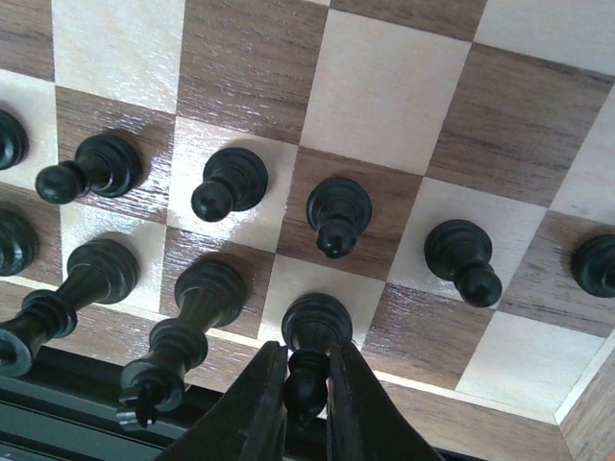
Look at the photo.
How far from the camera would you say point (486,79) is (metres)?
Its depth is about 0.080 m.
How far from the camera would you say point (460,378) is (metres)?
Its depth is about 0.111 m.
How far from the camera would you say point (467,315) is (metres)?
Its depth is about 0.102 m.
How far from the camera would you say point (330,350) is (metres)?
Its depth is about 0.093 m.
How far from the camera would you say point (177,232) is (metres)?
Its depth is about 0.102 m.
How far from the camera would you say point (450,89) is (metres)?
Its depth is about 0.082 m.
